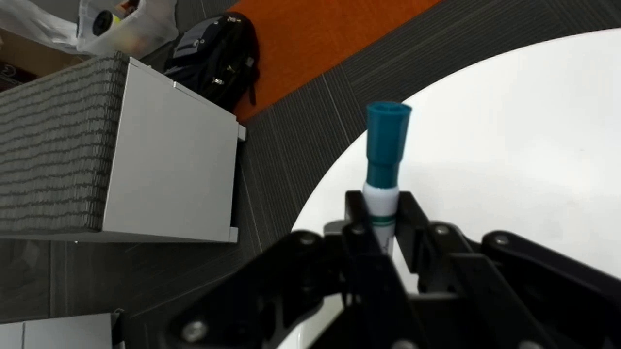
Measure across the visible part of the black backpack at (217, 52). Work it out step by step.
Actual size ≈ 34.3 cm
Edges: (183, 33), (258, 76)
Size in the image = √((258 - 183)² + (76 - 33)²) = 86 px
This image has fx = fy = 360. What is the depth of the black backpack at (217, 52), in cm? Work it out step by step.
Depth = focal length × actual size / size in the image = 360 × 34.3 / 86 = 143.6 cm
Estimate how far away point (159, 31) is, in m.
1.659
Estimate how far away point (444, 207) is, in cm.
32.4
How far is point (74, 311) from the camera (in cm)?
156.7
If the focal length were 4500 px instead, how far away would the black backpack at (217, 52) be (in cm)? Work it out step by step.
Depth = focal length × actual size / size in the image = 4500 × 34.3 / 86 = 1794.8 cm
